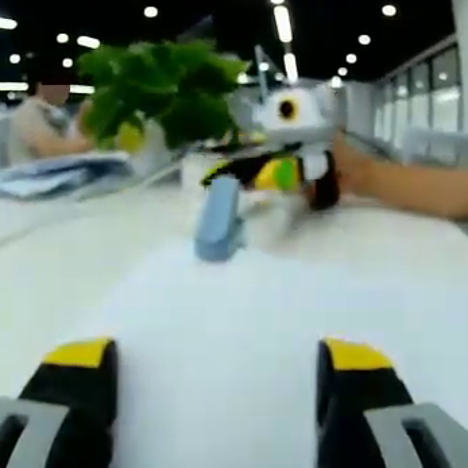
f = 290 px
Q: From this photo, how wide is the blue punch located at (220,227)? No need to be exact.
A: 1in.
Q: How far from the camera would you say the blue punch located at (220,227) is? No need to be exact.
A: 7in.
